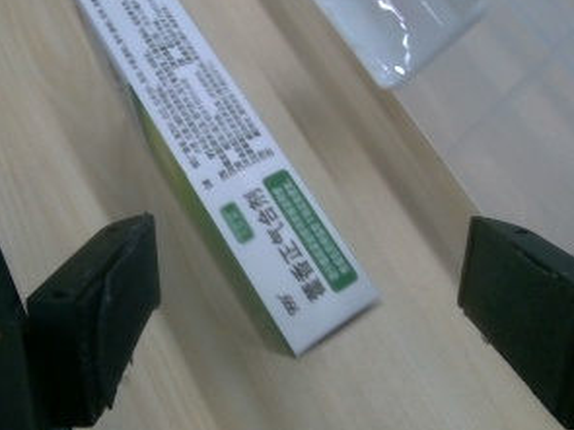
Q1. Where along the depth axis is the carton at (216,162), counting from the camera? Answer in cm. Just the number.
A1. 11.3

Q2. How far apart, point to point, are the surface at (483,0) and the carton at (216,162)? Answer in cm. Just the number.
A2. 11.2

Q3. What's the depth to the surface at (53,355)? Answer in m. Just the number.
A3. 0.065

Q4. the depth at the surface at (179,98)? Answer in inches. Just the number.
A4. 4.6

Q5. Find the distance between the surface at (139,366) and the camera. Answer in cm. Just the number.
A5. 18.0

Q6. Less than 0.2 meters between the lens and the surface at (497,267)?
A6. yes

